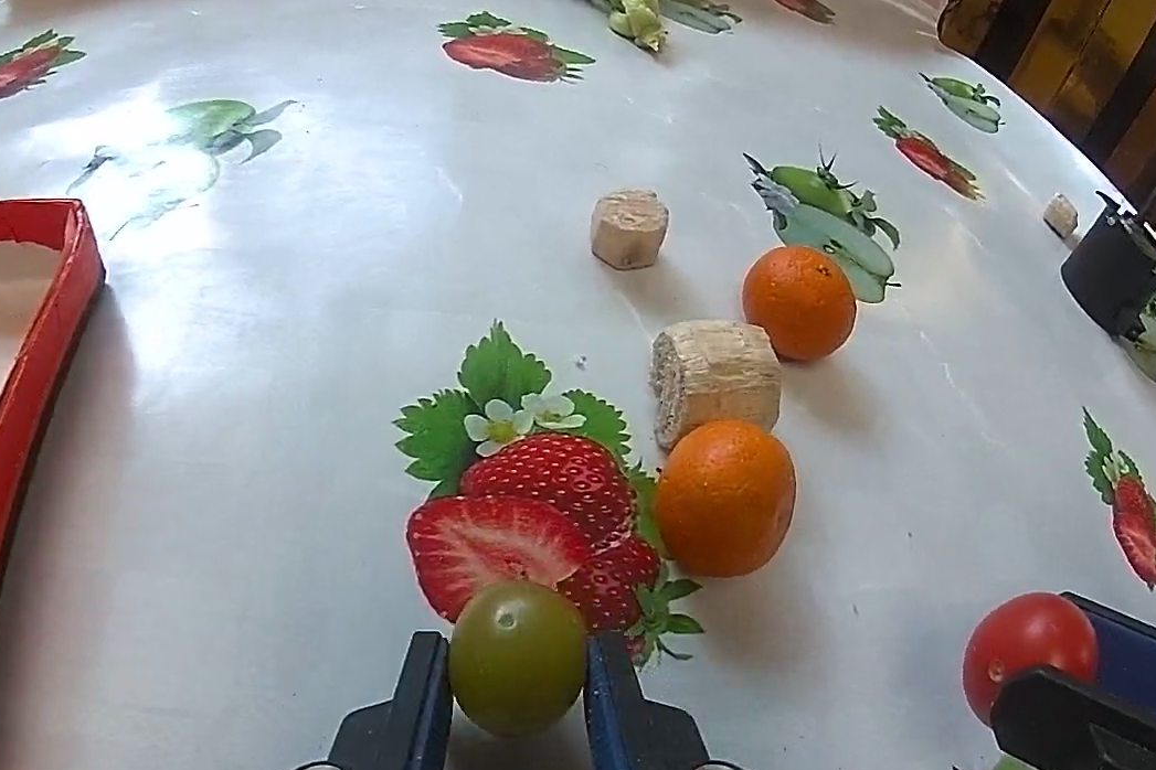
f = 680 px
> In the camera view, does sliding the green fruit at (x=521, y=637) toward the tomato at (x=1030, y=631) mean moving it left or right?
right
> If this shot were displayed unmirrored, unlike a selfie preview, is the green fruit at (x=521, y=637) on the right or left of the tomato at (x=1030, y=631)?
left
